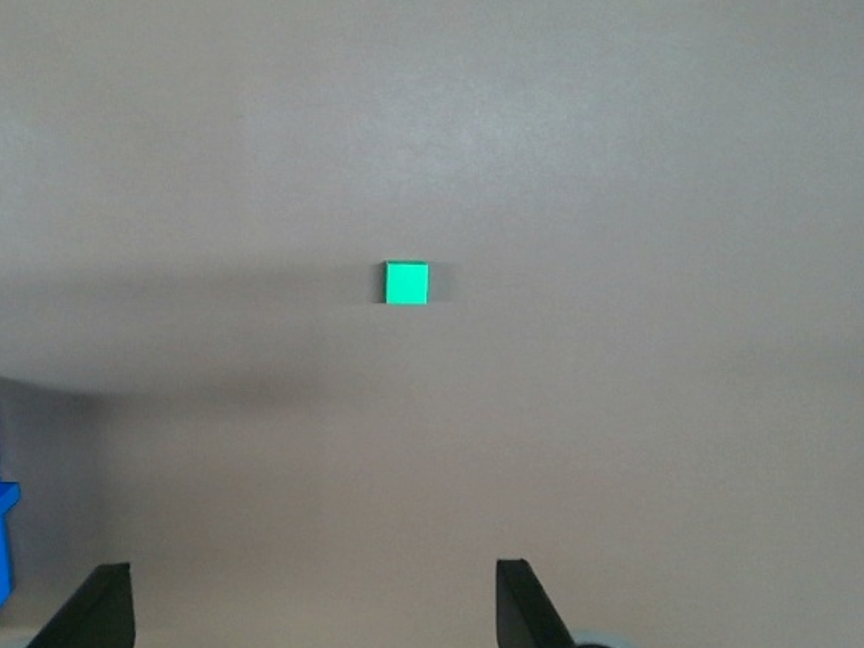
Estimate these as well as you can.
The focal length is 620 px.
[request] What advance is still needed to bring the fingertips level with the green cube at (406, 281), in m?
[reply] 0.384 m
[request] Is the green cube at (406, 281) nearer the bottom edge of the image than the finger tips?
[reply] No
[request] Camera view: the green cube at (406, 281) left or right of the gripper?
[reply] Right
